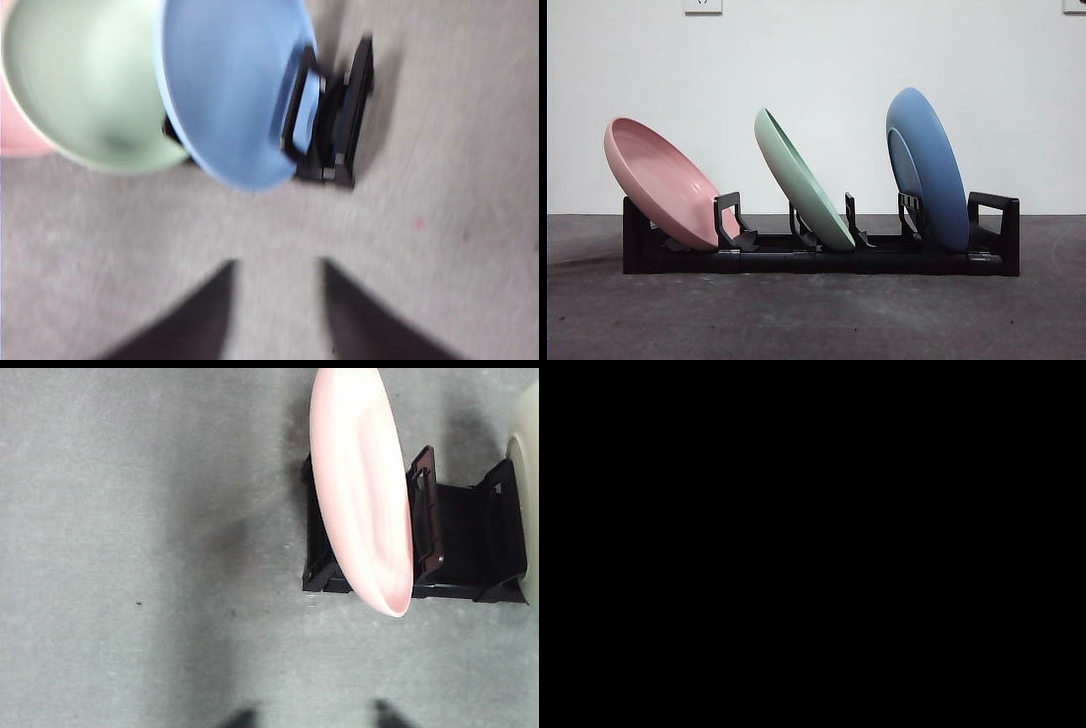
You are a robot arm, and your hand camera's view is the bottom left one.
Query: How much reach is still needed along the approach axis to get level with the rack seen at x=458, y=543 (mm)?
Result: About 333 millimetres, forward only.
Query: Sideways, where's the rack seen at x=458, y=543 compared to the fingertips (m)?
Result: Roughly 0.138 metres to the right for the rack seen at x=458, y=543.
